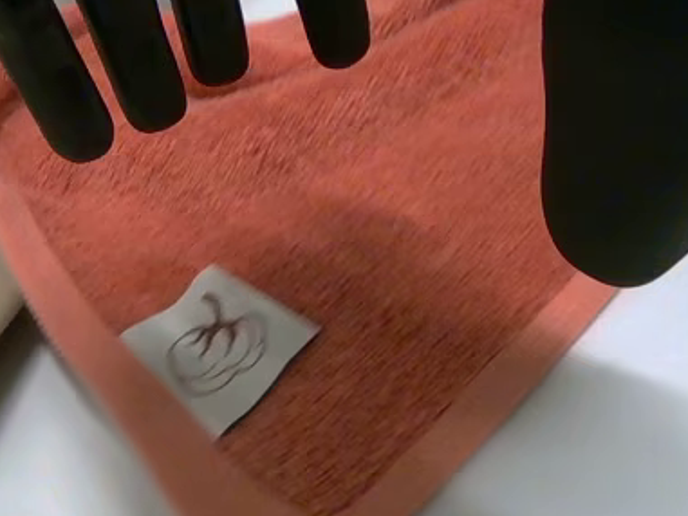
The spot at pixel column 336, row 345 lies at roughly 6.9 in from the camera.
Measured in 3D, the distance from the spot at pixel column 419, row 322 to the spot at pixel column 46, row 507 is 4.0 in.
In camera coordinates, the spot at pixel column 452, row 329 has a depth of 6.6 in.
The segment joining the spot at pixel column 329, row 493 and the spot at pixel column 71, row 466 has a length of 3.0 in.
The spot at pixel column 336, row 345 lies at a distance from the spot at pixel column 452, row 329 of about 1.1 in.
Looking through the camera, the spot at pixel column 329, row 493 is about 5.7 in away.
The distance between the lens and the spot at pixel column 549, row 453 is 5.2 in.
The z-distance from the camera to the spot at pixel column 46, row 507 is 6.9 in.
